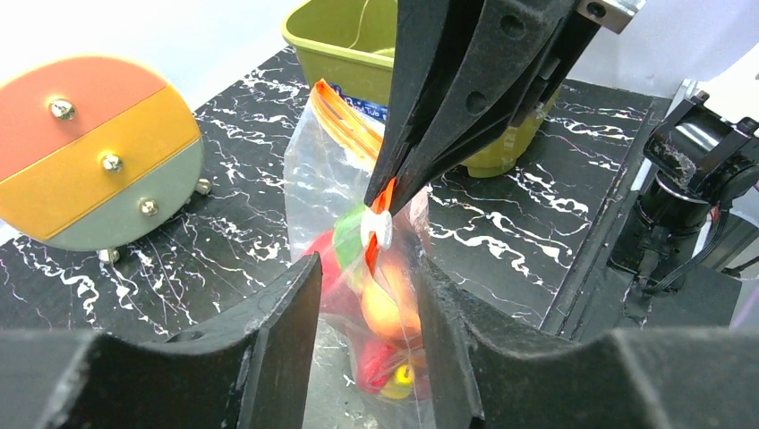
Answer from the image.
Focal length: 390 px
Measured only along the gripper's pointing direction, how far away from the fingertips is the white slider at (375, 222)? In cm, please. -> 1.3 centimeters.
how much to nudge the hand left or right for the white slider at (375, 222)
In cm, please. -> Right 0.3 centimeters.
